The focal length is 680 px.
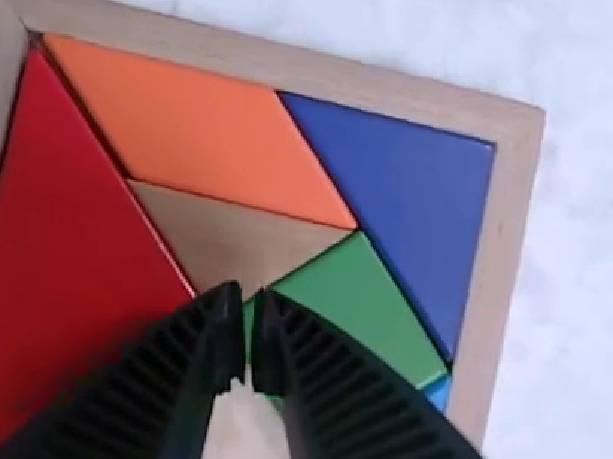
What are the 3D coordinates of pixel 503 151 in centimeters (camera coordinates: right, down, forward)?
(4.1, -1.7, 14.6)

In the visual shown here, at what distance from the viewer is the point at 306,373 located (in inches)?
4.16

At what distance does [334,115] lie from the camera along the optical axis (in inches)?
5.57

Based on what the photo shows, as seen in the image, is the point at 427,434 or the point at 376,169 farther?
the point at 376,169

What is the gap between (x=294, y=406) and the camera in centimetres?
10.0

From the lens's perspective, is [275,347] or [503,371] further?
[503,371]

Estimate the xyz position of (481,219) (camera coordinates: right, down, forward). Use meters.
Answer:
(0.036, -0.002, 0.145)

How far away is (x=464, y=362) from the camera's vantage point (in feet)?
0.478

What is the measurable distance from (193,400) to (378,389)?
2.8 cm

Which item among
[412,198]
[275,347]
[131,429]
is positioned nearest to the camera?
[131,429]

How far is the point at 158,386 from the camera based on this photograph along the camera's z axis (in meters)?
0.102

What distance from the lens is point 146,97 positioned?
0.137 meters

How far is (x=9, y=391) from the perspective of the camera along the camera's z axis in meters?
0.136

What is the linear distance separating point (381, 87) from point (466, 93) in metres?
0.018

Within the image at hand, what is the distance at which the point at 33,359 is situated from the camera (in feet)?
0.446

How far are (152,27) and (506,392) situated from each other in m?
0.109

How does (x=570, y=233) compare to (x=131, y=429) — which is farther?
(x=570, y=233)

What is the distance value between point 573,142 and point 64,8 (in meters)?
0.114

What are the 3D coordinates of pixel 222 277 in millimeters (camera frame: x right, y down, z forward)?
(-17, 10, 139)

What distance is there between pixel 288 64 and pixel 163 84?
2.6 centimetres

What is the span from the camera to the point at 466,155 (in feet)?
0.475

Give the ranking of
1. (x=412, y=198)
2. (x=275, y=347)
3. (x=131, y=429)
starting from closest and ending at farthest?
1. (x=131, y=429)
2. (x=275, y=347)
3. (x=412, y=198)

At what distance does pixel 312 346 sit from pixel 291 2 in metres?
0.079
